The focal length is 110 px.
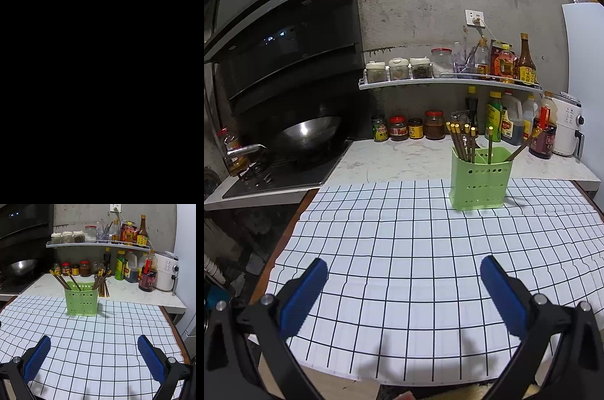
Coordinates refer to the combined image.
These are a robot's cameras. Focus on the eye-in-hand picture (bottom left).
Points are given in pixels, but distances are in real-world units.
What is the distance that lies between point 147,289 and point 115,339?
50.2cm

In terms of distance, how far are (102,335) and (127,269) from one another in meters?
0.60

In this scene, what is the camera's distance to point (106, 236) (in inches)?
27.78

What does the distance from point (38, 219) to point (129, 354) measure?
110.9 cm

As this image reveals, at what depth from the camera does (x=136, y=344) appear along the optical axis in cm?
36.7

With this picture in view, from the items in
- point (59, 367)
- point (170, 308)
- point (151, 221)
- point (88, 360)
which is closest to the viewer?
point (59, 367)

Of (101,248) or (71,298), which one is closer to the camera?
(71,298)

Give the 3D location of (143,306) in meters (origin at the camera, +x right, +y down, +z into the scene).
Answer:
(0.256, 0.023, 0.580)

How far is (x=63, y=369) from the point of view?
27.5cm

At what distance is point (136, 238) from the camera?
683 mm

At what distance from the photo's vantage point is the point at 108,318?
0.48 metres

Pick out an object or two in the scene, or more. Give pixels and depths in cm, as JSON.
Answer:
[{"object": "white appliance", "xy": [166, 273], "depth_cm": 67.8}]

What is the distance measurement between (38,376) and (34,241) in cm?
102.4

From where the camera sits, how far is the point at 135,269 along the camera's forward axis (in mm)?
801

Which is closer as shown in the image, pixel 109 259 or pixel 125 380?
pixel 125 380

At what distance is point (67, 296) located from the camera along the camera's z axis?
1.443 feet

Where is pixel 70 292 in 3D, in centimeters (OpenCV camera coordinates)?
(-10.7, -3.8, 42.7)

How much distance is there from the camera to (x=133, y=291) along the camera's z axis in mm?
718
